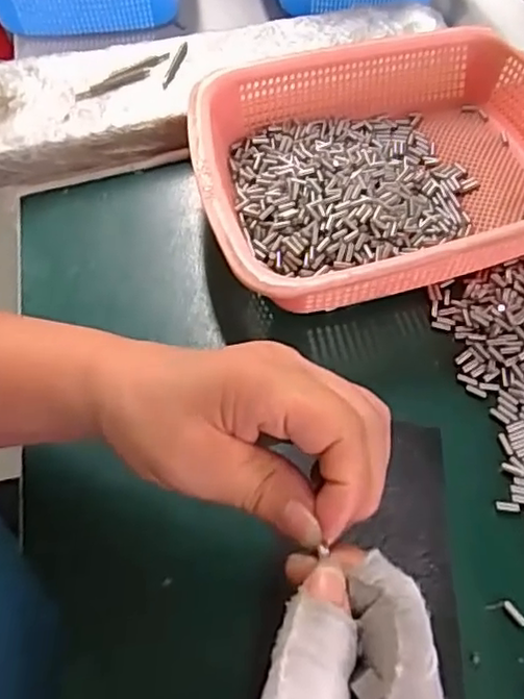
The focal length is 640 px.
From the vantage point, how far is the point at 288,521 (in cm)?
27.1

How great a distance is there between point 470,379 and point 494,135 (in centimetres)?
22.5

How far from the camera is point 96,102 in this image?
486 millimetres

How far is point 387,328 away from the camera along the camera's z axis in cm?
44.3

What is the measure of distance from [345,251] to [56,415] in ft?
0.690

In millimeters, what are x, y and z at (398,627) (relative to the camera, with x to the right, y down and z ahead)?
(49, 89, 243)

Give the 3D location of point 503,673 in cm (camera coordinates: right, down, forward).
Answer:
(12.4, 15.2, 35.4)

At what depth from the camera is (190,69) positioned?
508 millimetres

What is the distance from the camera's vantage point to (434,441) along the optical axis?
40.5 centimetres

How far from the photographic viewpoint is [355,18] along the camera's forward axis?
544 millimetres

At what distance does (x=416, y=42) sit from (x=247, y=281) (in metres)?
0.268

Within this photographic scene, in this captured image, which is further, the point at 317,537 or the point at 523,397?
the point at 523,397

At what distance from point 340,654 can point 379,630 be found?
0.057ft

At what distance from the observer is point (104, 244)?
1.547 ft

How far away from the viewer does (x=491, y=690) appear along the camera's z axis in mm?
352

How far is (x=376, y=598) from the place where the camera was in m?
0.250

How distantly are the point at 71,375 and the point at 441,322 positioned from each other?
247 millimetres

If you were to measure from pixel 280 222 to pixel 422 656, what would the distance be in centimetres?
28.3

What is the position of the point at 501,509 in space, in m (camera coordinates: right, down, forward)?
(0.141, 0.086, 0.386)
